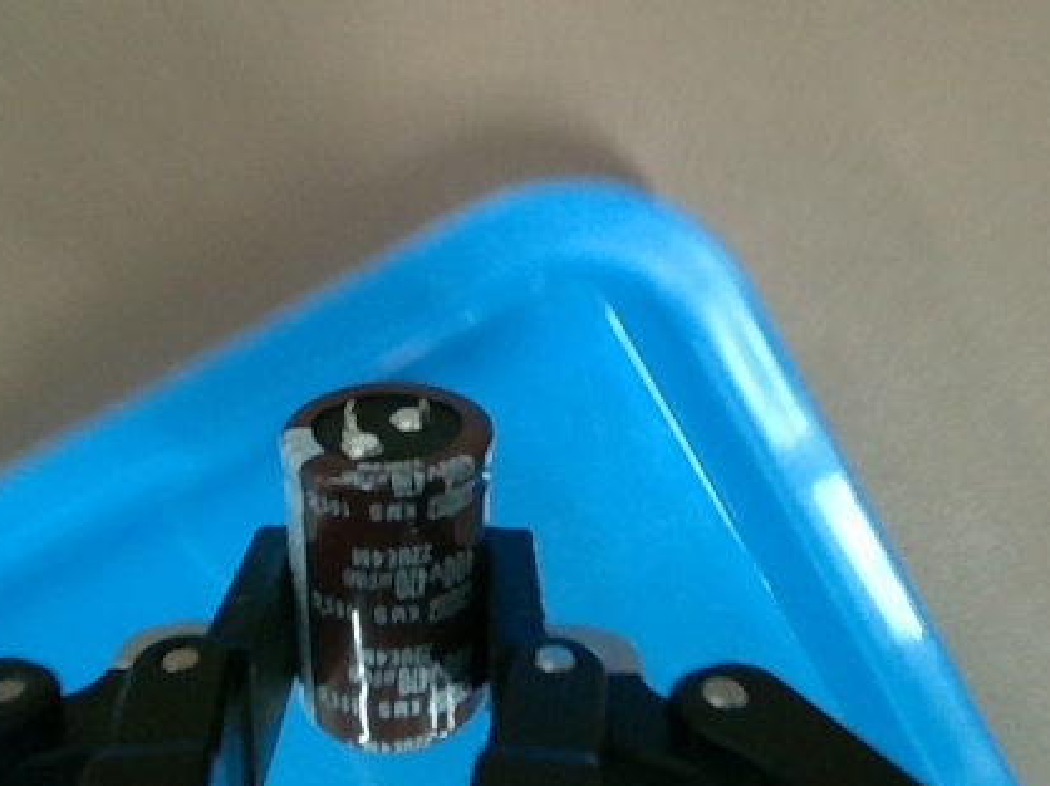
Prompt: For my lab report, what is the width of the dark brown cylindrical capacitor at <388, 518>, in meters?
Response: 0.027 m.

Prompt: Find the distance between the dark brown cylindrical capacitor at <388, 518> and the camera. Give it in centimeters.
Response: 12.6 cm.

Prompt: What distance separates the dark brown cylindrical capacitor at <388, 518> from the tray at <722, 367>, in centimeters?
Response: 7.7 cm.

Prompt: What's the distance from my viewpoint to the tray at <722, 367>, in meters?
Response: 0.176 m.

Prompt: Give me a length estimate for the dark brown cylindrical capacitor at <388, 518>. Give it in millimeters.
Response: 52 mm.

